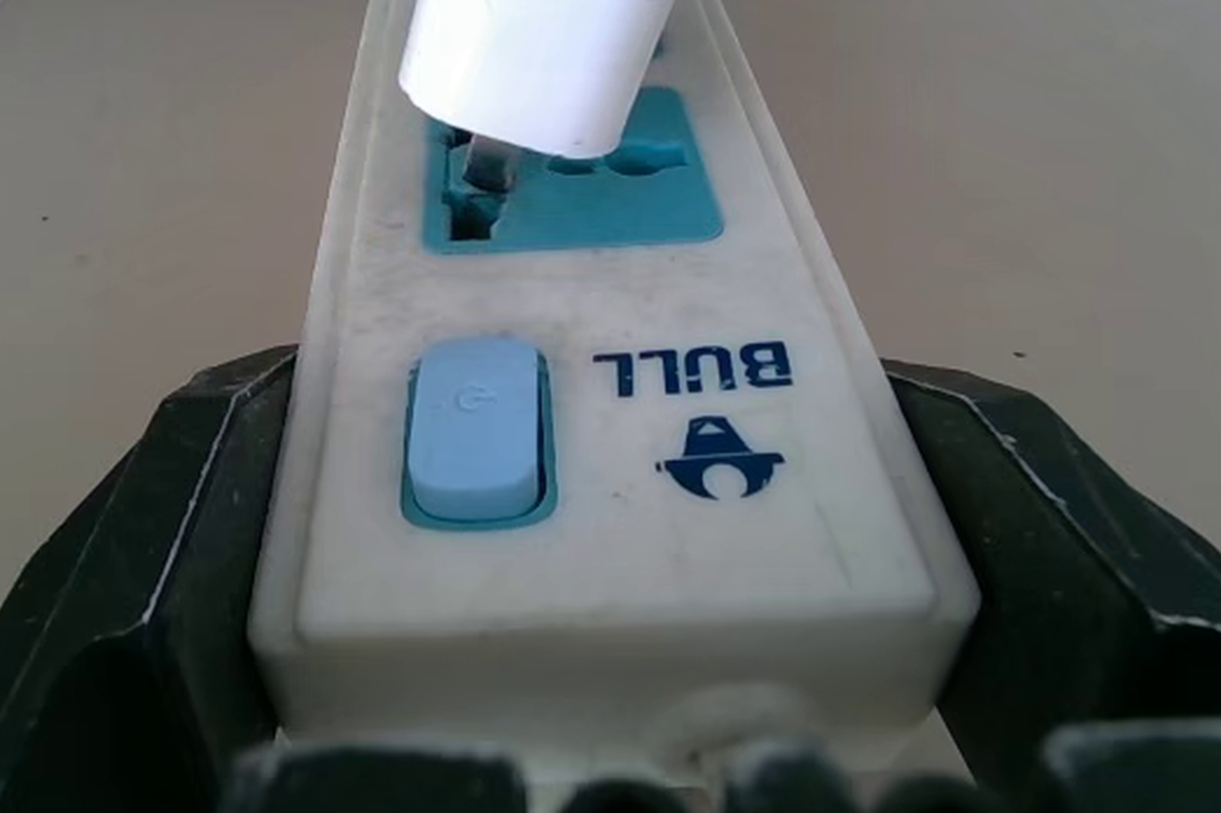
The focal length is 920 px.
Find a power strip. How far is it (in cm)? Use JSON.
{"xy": [741, 571], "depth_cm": 7.1}
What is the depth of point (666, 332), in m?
0.089
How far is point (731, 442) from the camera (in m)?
0.079
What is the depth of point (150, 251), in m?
0.163
